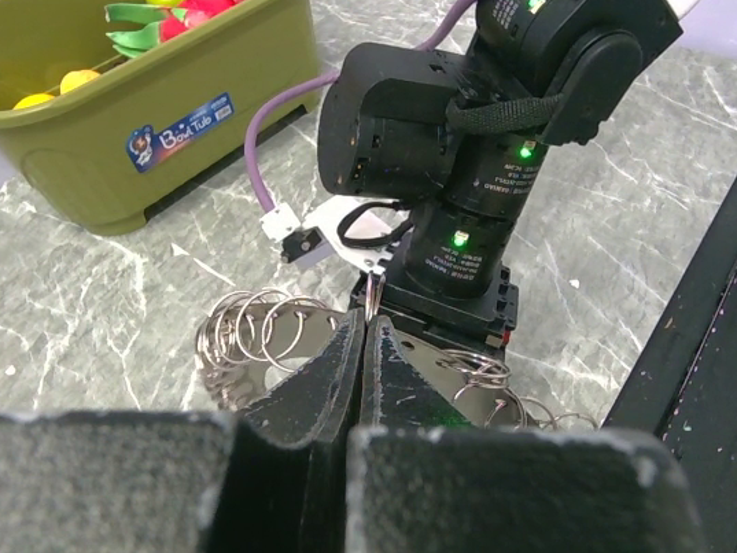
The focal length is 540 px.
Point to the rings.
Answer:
(250, 332)

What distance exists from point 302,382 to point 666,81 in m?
0.692

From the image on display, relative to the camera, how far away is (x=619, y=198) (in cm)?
51.4

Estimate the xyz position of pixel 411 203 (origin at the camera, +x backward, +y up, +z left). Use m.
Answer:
(-0.276, 0.037, -0.022)

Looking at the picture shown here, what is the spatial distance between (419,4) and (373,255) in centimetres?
64.2

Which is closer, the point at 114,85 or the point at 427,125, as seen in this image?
the point at 427,125

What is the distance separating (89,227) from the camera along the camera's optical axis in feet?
1.861

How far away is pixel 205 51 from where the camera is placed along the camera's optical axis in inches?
20.04

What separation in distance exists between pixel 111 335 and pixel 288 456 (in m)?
0.508

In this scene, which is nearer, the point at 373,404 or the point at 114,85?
the point at 373,404

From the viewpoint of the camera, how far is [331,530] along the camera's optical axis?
0.063 m

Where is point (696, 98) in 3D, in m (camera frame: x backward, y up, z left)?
(-0.594, 0.206, -0.379)

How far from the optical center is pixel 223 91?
55.2 centimetres

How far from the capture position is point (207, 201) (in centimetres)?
59.5

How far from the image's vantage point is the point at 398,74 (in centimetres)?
22.8

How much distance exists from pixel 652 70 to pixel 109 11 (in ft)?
2.076

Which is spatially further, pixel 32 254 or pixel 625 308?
pixel 32 254

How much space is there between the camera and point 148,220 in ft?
1.929
